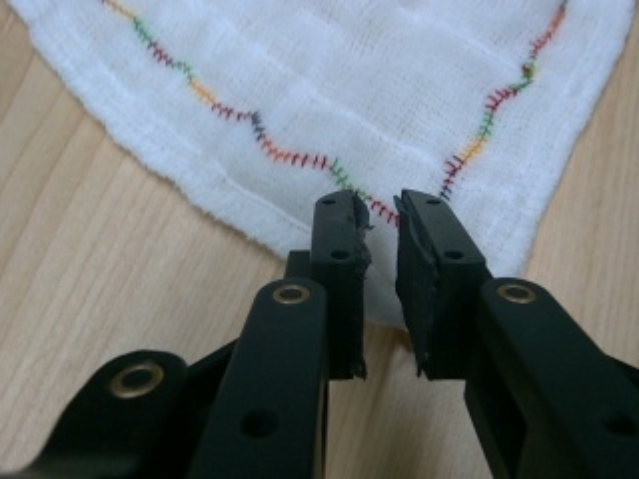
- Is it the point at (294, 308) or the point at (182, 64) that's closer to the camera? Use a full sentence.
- When the point at (294, 308) and the point at (182, 64) are compared by distance to the camera, the closer is the point at (294, 308).
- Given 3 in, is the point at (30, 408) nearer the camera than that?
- no
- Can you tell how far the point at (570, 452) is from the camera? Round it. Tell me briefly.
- The depth of the point at (570, 452) is 2 in.
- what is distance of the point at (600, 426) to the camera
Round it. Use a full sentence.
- The point at (600, 426) has a depth from the camera of 2 in.
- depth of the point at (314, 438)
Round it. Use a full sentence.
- Looking through the camera, the point at (314, 438) is about 2 in away.
